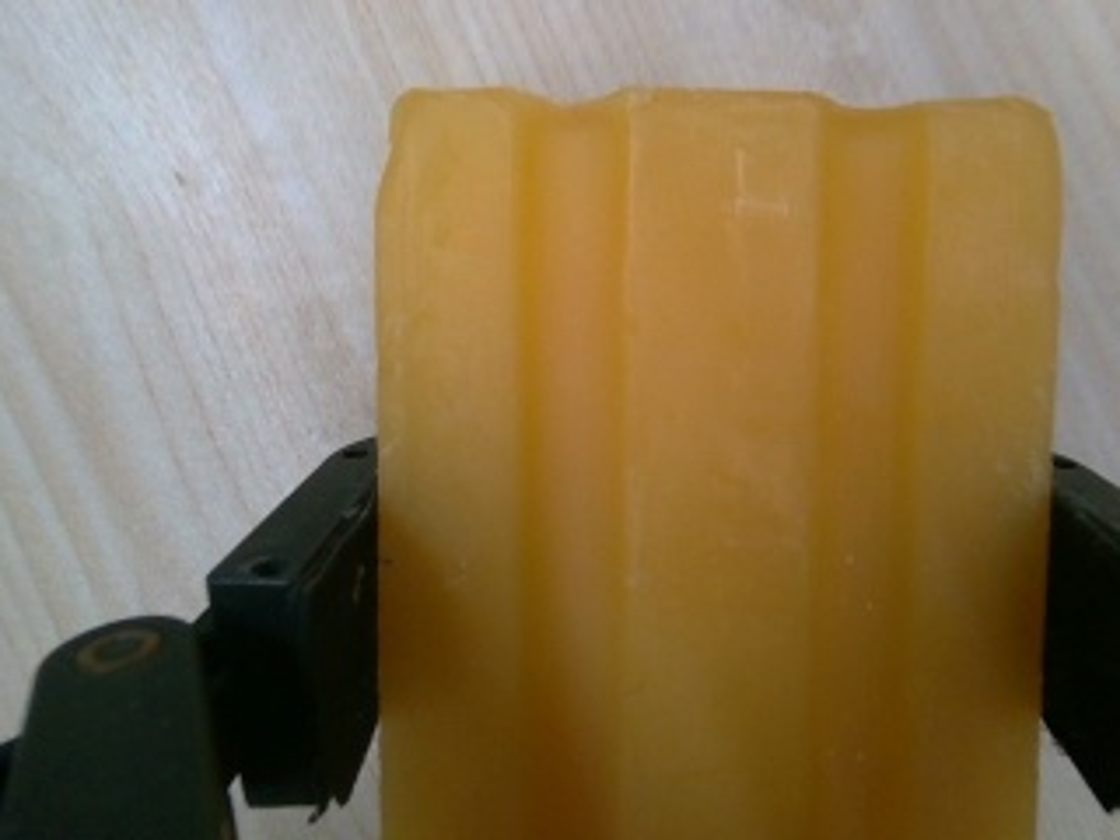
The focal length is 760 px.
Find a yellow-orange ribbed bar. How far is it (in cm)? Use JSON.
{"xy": [719, 285], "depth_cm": 7.0}
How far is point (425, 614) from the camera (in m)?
0.076
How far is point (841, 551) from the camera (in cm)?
7.4
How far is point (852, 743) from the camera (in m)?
0.076
